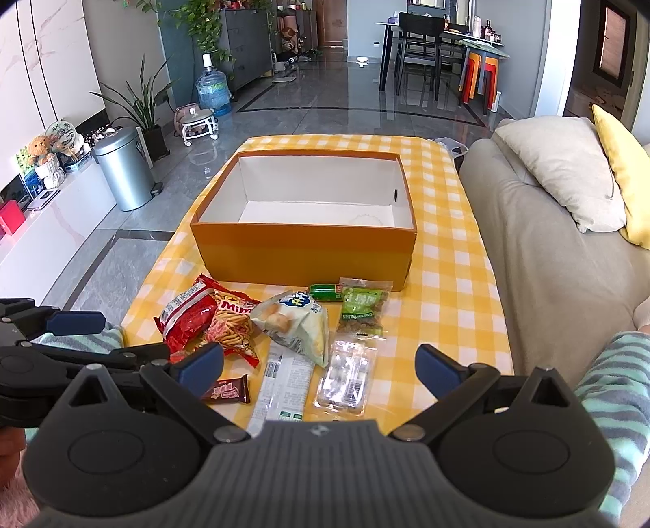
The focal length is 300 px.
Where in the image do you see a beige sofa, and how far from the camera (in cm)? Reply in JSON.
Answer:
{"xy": [569, 260], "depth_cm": 46.2}

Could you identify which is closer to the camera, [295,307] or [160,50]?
[295,307]

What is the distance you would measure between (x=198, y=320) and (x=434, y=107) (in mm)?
2709

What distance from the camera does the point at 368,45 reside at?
11.972 feet

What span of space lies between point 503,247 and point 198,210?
647mm

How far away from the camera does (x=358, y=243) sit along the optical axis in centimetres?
37.1

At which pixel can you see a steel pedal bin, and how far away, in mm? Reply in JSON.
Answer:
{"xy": [124, 169], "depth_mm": 1194}

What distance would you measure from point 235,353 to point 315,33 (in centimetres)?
605.9

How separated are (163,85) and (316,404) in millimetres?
2574

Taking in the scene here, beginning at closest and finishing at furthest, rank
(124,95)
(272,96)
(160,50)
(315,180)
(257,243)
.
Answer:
(257,243) → (315,180) → (124,95) → (160,50) → (272,96)

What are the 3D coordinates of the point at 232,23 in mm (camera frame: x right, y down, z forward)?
(-810, -2324, 2023)

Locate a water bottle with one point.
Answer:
[212, 91]

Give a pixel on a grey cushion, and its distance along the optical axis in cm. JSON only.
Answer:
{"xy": [565, 167], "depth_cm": 53.5}

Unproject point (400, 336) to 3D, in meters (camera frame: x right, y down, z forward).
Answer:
(0.104, 0.081, 0.380)

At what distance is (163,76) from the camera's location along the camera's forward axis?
180.3 cm

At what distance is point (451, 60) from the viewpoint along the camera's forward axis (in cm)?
246.6

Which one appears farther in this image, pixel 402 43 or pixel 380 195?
pixel 402 43

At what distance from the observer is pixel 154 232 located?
1.207m

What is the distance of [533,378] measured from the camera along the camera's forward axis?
71 mm

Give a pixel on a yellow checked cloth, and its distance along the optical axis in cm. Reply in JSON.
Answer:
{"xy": [455, 284], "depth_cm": 43.4}

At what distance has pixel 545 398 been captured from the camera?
6.9 centimetres

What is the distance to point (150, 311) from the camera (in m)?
0.422
